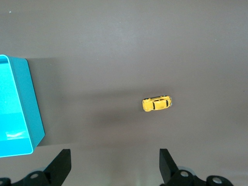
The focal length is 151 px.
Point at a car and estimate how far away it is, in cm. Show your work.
Pixel: (157, 103)
Edges: (142, 106), (171, 101)
Size in the image = √((171 - 142)² + (106 - 101)²) = 29 px
True size ≈ 10.7 cm
Depth = focal length · true size / size in the image = 151 · 10.7 / 29 = 55.7 cm
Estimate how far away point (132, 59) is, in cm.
53.3
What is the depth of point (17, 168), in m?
0.622
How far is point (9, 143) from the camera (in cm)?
56.6
